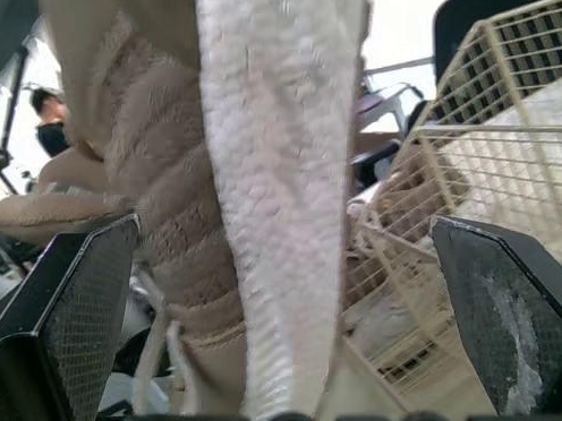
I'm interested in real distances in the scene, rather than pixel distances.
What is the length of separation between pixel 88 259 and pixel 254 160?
0.04 meters

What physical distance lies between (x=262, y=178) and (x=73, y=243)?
38mm

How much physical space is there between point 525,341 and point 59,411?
2.88 inches

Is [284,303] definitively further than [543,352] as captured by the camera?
Yes

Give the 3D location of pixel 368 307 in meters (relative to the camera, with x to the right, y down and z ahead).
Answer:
(0.086, 0.096, 0.443)

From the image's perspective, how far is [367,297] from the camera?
1.460 feet

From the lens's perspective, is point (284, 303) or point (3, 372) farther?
point (284, 303)

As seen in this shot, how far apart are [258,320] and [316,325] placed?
0.01 metres

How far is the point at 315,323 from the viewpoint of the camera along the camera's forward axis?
3.99 inches

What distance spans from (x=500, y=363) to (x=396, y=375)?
0.32 meters

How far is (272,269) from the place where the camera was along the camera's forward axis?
0.313 feet

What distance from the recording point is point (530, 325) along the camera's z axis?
0.07m

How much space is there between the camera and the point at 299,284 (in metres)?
0.10

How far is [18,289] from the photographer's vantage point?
0.216 feet

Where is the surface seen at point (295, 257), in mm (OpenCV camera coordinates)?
(3, 10, 95)

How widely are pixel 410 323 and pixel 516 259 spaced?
1.094 feet

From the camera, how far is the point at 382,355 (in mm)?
378

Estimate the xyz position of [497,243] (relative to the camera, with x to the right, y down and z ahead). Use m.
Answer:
(0.038, 0.006, 0.080)

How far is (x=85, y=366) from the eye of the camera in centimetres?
7.1

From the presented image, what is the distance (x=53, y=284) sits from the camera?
0.07 m
